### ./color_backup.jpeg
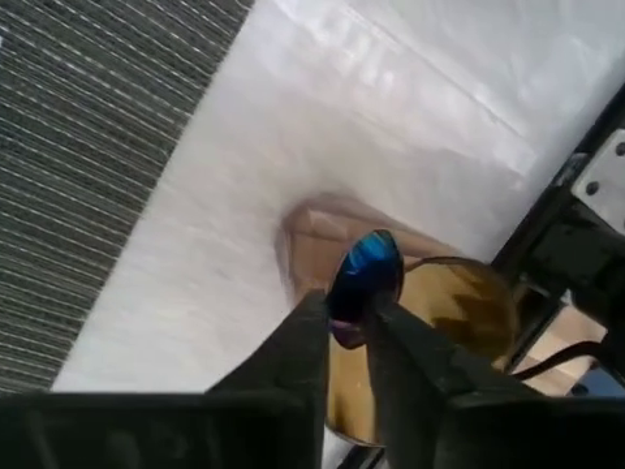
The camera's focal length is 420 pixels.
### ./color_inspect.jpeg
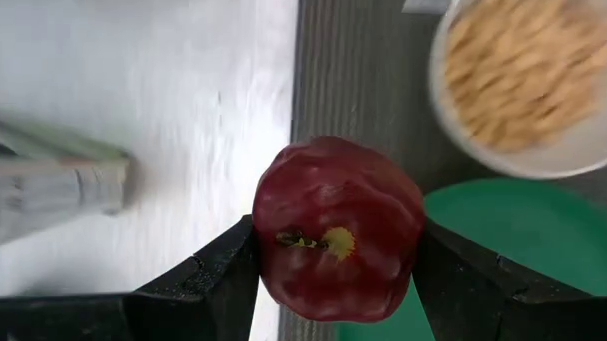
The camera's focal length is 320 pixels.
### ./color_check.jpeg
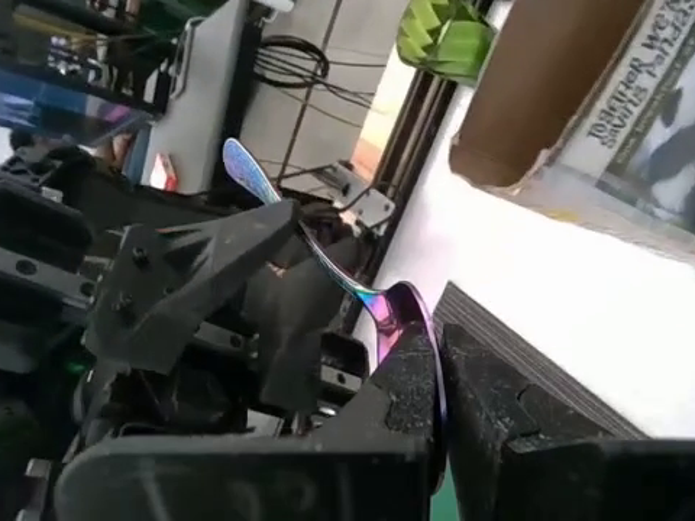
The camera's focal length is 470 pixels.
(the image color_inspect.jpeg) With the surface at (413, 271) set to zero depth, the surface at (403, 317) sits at 8.0 inches.
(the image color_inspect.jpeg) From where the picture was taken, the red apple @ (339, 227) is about 3.4 inches away.
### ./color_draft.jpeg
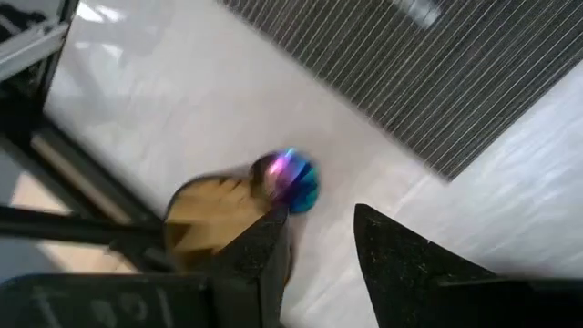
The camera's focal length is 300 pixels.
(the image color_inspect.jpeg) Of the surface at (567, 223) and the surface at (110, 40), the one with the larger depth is the surface at (110, 40).
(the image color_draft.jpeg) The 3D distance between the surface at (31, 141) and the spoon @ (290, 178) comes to 13.0 inches.
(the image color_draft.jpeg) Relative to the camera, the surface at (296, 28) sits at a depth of 10.0 inches.
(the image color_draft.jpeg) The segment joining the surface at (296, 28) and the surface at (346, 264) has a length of 9.0 inches.
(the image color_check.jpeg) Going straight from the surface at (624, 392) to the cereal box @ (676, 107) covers 11.1 inches.
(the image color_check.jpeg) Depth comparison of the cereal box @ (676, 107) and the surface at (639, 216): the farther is the surface at (639, 216).
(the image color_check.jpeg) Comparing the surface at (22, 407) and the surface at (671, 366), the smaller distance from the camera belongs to the surface at (22, 407).
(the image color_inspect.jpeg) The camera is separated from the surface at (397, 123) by 11.7 inches.
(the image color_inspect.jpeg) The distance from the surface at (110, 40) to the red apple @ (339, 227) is 13.0 inches.
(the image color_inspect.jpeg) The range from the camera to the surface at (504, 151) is 10.3 inches.
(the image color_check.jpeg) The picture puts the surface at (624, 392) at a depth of 15.4 inches.
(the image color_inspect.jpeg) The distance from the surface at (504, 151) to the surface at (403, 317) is 6.8 inches.
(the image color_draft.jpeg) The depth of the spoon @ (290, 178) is 11.1 inches.
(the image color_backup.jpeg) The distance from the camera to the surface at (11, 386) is 9.6 inches.
